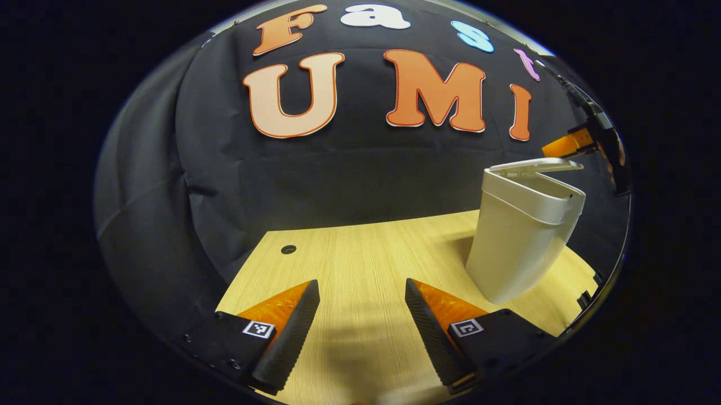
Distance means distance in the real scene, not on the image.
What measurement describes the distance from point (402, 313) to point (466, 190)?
511mm

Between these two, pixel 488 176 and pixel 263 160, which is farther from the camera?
pixel 263 160

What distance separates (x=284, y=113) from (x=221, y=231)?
1.536ft

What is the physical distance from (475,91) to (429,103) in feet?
0.625

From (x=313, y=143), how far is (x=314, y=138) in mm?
17

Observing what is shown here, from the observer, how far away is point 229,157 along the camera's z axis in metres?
0.436

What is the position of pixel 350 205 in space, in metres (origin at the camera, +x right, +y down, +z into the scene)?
(-0.029, -0.003, 0.572)

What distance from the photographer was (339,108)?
0.414 metres

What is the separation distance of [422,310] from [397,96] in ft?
1.698

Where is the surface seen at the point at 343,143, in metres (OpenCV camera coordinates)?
(-0.044, -0.200, 0.470)

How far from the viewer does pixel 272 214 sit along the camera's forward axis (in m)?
0.564

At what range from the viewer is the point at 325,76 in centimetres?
35.6

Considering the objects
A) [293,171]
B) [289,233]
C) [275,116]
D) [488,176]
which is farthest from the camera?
[289,233]

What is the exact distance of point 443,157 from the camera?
1.655 ft

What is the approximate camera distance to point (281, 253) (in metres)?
0.495

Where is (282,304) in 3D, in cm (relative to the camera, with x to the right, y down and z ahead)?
(-5.0, 7.2, 9.3)

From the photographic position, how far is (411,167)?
0.519 metres

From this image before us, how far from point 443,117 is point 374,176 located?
0.970ft

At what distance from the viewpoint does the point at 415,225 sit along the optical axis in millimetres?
583

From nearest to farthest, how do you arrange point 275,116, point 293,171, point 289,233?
point 275,116 < point 293,171 < point 289,233

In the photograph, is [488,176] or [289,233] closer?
[488,176]

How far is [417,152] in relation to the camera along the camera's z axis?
1.623 ft
